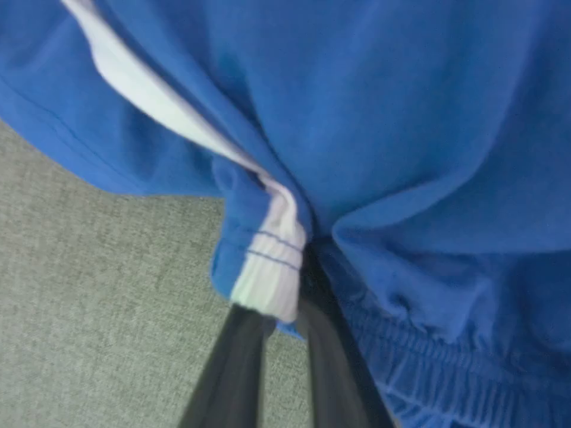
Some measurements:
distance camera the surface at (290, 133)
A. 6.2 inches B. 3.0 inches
B
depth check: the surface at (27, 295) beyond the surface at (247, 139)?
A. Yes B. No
A
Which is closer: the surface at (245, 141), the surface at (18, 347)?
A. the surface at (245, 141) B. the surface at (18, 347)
A
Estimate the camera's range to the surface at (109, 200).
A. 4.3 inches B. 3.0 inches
A
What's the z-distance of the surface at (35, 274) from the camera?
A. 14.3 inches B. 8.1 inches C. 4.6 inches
C
